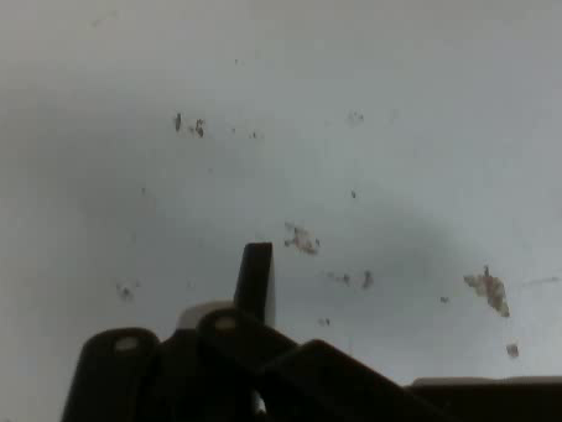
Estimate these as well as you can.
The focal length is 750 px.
Estimate how far from the lens the spot at (319,47) is. Tell me briefly.
Around 29.2 cm.
From where this photo was taken, how far away is the spot at (88,331)? Tell me briefly.
Somewhere near 28.9 cm.
Say how far the spot at (319,47) is from the spot at (389,126). Tell me briefly.
4.2 cm
what is distance between the spot at (239,30) and the spot at (292,63)
Tell me briefly.
Roughly 2.5 cm in a straight line.
How far into the scene is the spot at (389,126), counting from the camera? Tell me briefly.
Approximately 28.6 cm.
Taking depth into account, what's the distance between the spot at (88,331) and the spot at (558,154)? Tell me briefly.
Roughly 19.0 cm in a straight line.
